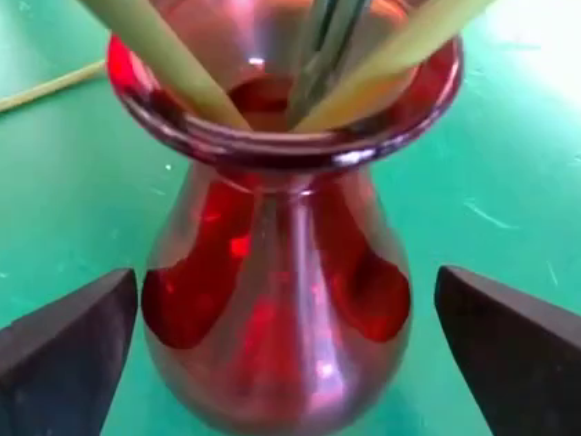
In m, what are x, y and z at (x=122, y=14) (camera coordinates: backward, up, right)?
(-0.065, 0.031, -0.026)

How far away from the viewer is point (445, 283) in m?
0.109

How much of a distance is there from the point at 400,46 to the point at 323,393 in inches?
2.90

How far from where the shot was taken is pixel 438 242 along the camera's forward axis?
16.6 centimetres

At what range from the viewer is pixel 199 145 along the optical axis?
0.070m

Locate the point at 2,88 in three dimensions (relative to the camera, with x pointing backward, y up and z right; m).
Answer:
(-0.209, 0.064, -0.143)

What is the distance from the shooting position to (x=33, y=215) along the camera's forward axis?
6.63 inches

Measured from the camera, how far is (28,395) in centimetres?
5.4

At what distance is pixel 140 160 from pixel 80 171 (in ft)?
0.083

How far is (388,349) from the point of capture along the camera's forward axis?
11.1 cm

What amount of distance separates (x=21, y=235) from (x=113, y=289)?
10.4cm

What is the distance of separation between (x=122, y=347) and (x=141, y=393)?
0.053 meters

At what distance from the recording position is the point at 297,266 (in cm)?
9.0

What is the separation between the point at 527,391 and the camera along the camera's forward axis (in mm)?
83

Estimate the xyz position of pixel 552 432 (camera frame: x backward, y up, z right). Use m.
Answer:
(-0.078, -0.035, 0.043)

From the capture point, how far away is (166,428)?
0.416ft

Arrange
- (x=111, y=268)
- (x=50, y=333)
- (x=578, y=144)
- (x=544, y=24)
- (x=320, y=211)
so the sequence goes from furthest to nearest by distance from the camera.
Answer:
(x=544, y=24) → (x=578, y=144) → (x=111, y=268) → (x=320, y=211) → (x=50, y=333)

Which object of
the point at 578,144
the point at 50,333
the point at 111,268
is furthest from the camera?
the point at 578,144

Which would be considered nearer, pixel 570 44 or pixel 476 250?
pixel 476 250

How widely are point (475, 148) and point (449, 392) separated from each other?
0.103 meters

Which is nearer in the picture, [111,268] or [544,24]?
[111,268]

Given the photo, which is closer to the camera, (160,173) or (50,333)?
(50,333)
